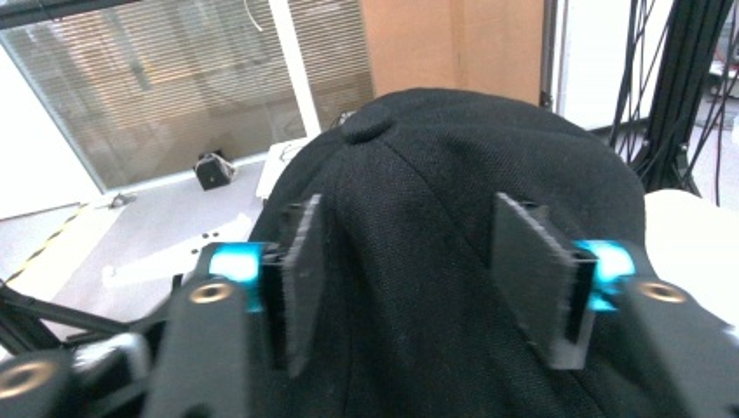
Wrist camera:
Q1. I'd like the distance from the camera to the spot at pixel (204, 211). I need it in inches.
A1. 83.7 inches

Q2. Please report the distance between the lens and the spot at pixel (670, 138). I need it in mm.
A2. 1082 millimetres

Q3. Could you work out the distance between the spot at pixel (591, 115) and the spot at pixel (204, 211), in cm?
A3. 204.3 centimetres

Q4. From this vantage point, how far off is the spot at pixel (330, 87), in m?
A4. 2.048 metres

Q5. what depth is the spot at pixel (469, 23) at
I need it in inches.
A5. 59.3 inches

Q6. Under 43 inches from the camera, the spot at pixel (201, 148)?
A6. No

